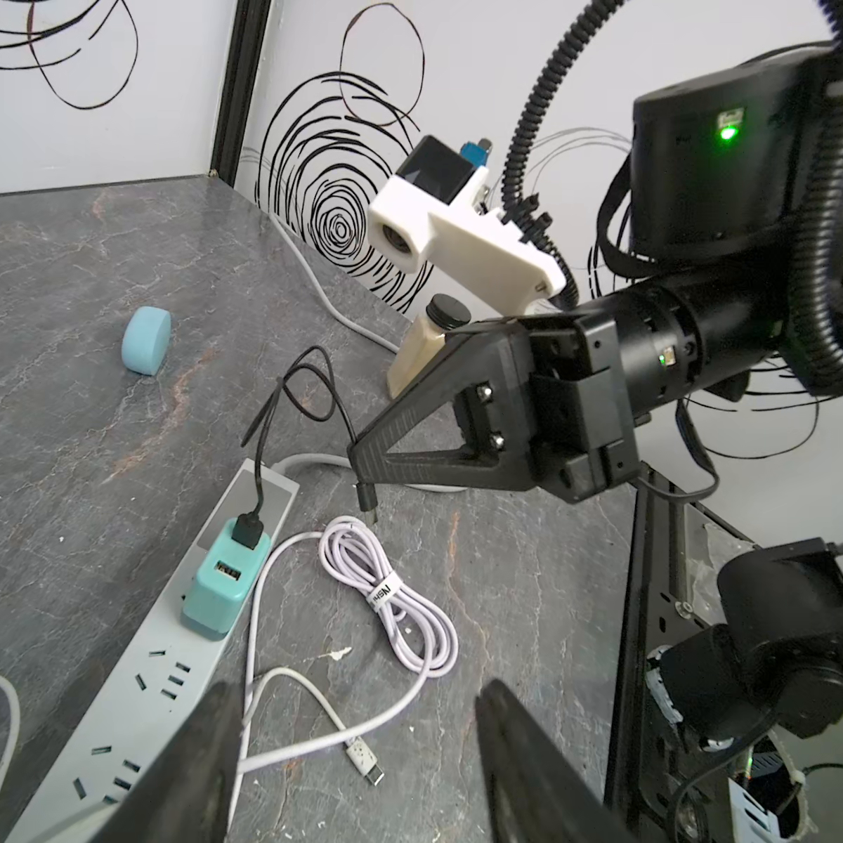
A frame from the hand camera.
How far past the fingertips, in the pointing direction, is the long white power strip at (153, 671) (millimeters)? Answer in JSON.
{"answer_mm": 92}
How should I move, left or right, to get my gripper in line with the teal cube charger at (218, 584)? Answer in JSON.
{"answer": "left"}
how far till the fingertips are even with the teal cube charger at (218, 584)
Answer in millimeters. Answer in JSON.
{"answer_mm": 104}
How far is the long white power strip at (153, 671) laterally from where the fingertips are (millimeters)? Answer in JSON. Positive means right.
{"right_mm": -98}
